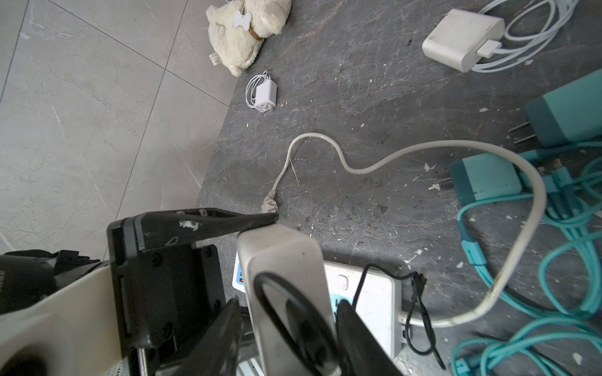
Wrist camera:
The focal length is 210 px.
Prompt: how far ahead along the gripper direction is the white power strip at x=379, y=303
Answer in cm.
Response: Close to 8.9 centimeters.

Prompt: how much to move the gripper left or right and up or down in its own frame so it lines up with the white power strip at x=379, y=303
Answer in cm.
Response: Shift 10.2 centimeters right and 12.1 centimeters down.

